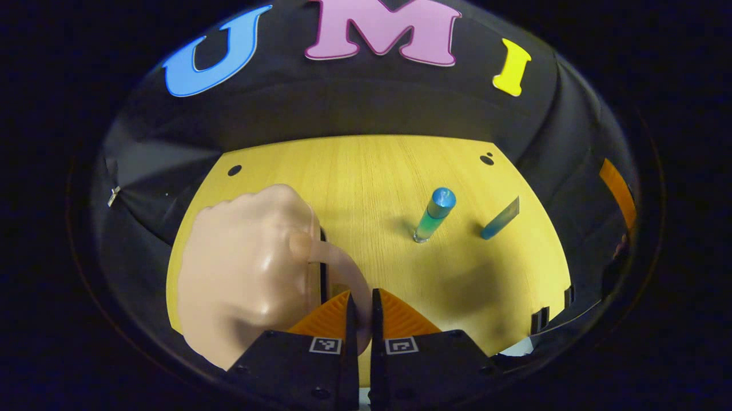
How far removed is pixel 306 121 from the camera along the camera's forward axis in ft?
1.514

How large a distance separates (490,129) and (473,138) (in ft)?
0.294

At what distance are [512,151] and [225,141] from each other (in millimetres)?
1195

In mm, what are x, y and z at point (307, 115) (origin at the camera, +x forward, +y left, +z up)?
(441, 178, 304)

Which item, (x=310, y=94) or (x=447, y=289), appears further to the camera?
(x=310, y=94)

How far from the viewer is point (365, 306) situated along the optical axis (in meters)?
0.115

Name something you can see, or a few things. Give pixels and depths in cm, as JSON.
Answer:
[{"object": "small peach suitcase", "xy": [246, 279], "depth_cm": 10.8}, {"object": "wooden table", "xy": [377, 171], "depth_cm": 48.1}, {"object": "green-blue bottle", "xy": [433, 216], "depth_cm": 26.4}, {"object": "teal tube", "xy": [500, 218], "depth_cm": 30.6}]

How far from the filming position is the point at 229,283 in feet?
0.343

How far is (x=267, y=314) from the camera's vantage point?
0.096 meters

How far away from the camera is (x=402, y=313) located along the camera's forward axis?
9.6 centimetres

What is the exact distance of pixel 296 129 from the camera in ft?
1.589

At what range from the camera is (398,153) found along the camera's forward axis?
0.531 metres

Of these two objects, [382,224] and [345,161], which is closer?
[382,224]

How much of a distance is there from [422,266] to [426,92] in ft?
1.649

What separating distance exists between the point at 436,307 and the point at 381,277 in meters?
0.122

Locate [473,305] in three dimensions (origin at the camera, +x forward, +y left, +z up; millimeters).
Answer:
(271, -202, -211)

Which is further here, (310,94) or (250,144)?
(250,144)

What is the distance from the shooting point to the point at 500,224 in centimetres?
30.7
